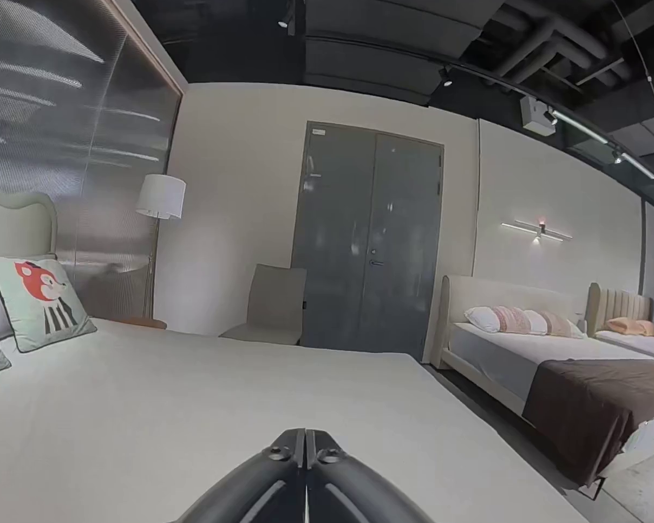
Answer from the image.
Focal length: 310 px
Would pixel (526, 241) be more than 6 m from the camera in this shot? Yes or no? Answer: No
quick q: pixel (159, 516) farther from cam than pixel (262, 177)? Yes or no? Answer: No
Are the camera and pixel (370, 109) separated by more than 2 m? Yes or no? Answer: Yes
